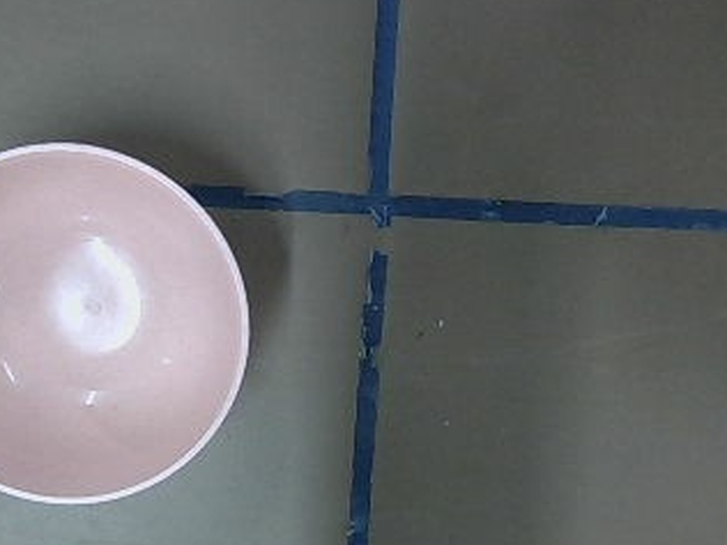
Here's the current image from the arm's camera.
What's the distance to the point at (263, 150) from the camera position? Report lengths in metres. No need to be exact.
0.50 metres

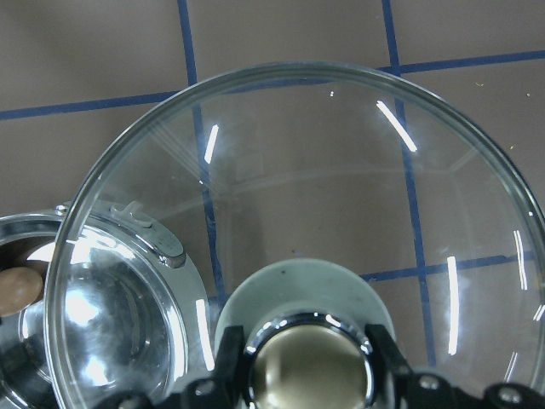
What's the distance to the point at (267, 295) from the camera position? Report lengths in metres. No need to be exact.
0.16 metres

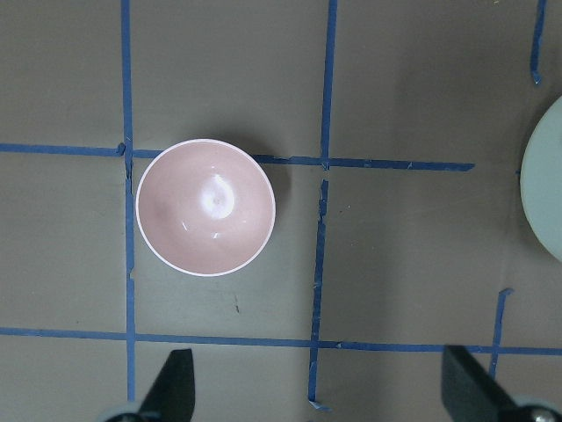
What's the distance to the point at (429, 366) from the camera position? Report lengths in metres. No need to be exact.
0.54 metres

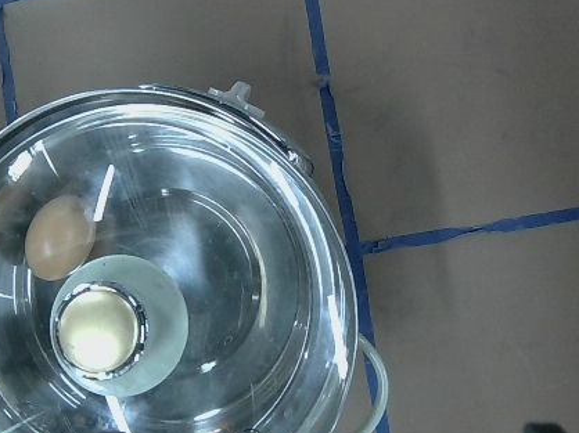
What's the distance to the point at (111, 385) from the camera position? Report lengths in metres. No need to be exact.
0.31 metres

